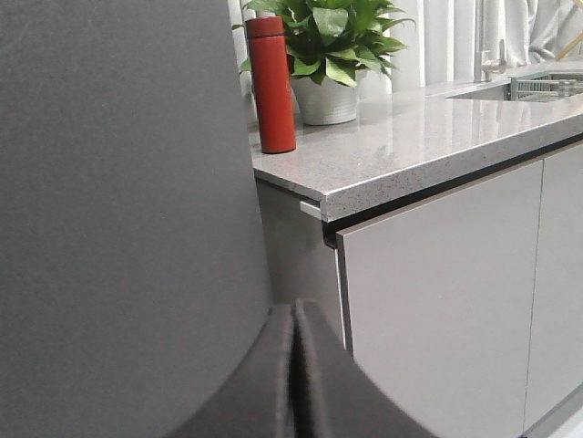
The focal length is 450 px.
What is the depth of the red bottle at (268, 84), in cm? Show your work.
True size ≈ 7.1 cm
Edge pixels: (253, 87), (288, 82)
Size in the image = √((288 - 253)² + (87 - 82)²) = 35 px
Depth = focal length × true size / size in the image = 450 × 7.1 / 35 = 91.3 cm
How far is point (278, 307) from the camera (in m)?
0.105
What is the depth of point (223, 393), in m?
0.073
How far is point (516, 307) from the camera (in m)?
1.039
